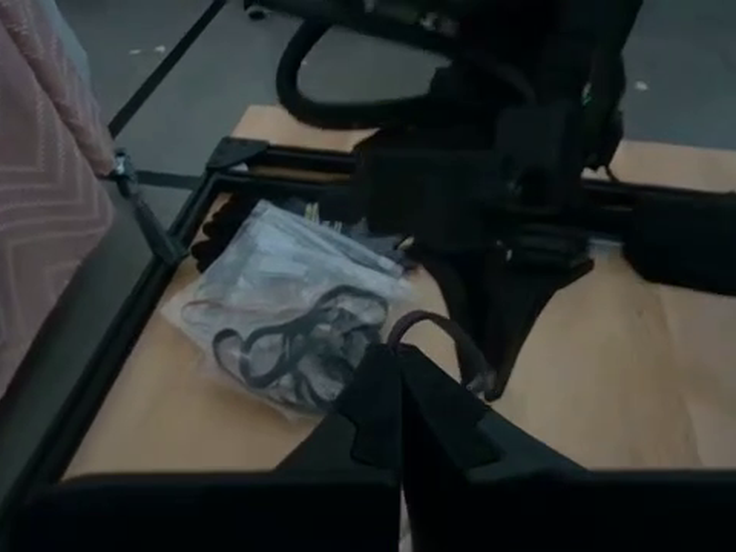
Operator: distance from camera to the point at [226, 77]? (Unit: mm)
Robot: 2178 mm.
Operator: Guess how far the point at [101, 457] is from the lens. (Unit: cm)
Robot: Estimated at 37.3 cm.
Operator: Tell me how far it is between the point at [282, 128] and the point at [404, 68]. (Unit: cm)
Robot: Close to 174.8 cm.
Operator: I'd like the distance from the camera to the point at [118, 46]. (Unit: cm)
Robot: Estimated at 236.6 cm.
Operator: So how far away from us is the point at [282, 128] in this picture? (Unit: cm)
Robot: It's roughly 65.1 cm from the lens.
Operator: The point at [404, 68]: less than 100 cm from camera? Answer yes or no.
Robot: No
